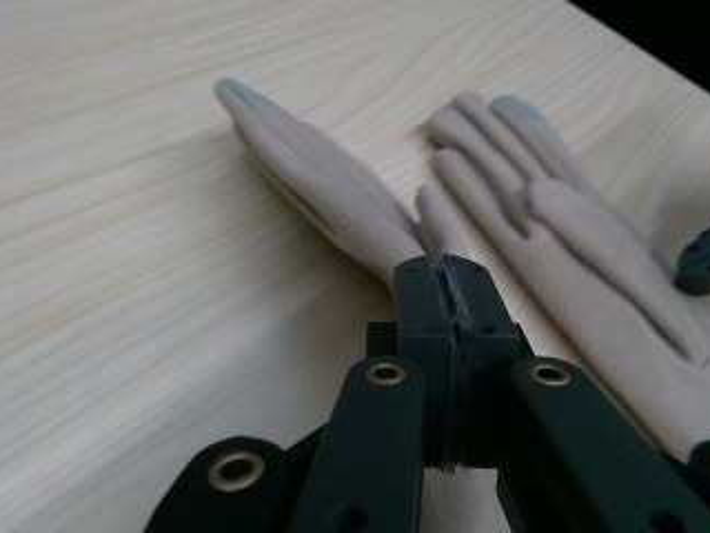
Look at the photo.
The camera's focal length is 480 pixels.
* **the surface at (660, 214) depth (from camera) (inches):** 10.2
* **the surface at (353, 218) observed depth (inches):** 6.7
* **the surface at (407, 83) behind the surface at (702, 378) (depth) (inches):** 3.8
* **closer one (the surface at (575, 87), the surface at (287, 383)):** surface at (287, 383)
